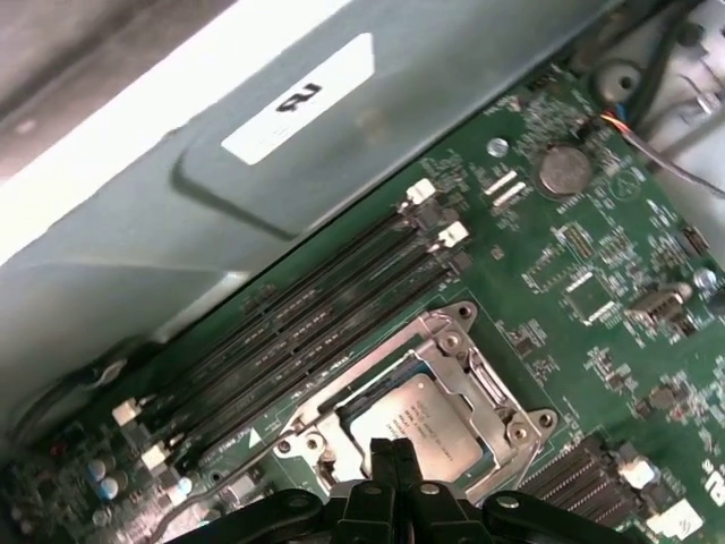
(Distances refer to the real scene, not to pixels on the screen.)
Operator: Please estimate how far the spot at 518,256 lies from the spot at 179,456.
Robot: ~15.9 centimeters
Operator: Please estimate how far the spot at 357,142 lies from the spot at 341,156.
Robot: ~0.6 centimeters
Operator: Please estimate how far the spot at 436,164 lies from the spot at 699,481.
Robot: ~17.0 centimeters
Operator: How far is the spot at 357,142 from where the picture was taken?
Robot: ~12.4 centimeters
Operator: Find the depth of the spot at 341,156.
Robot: ~12.6 centimeters
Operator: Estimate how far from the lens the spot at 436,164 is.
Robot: ~18.8 centimeters
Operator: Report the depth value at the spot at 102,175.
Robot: ~4.1 centimeters
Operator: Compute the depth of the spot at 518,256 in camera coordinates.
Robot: ~18.6 centimeters
